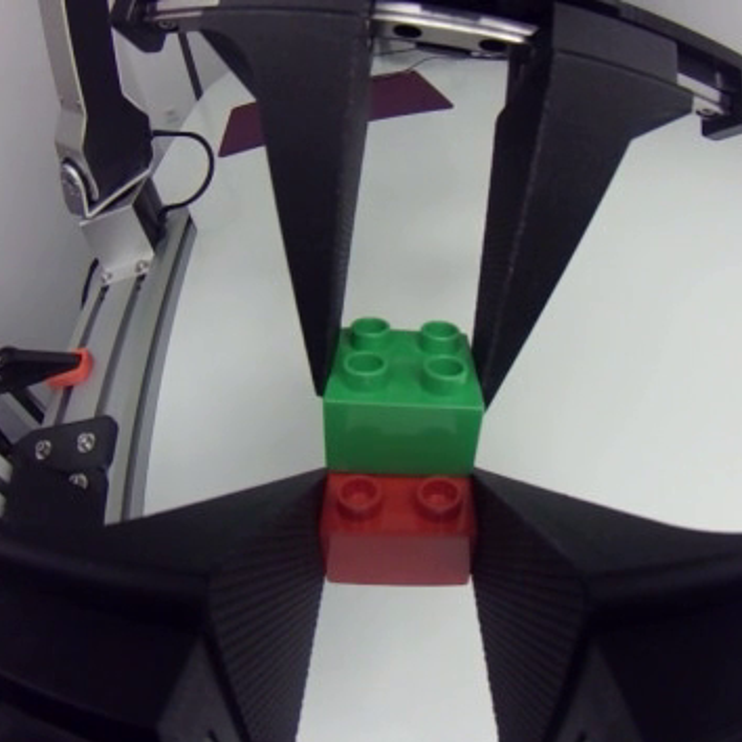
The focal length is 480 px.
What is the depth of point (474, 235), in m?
0.41
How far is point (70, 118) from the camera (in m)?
0.26
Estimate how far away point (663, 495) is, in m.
0.24
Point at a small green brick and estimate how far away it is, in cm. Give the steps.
Pixel: (403, 405)
Endpoints: (323, 394), (480, 400)
Span in the image = sqrt((480 - 323)^2 + (400 - 394)^2) = 157 px
Real span ≈ 3.3 cm
Depth = focal length * real span / span in the image = 480 * 3.3 / 157 = 10.1 cm
